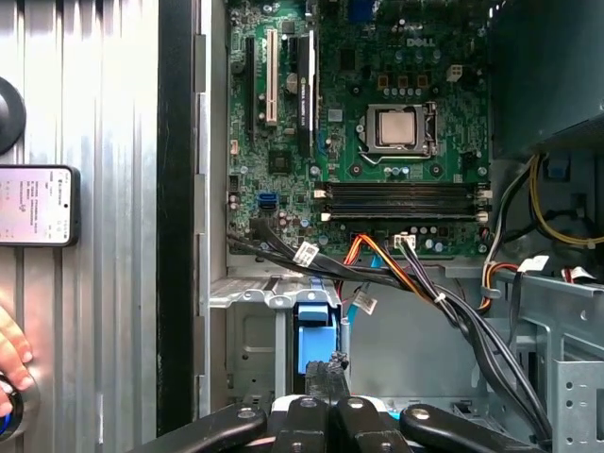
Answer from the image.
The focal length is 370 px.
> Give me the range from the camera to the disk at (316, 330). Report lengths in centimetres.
approx. 21.0 cm
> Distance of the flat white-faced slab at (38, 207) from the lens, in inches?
approx. 14.1 in
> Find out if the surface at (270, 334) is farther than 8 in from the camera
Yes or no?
yes
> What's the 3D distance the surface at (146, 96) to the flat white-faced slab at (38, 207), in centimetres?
approx. 15.0 cm
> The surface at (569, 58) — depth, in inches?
approx. 9.9 in
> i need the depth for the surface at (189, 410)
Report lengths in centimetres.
approx. 19.3 cm
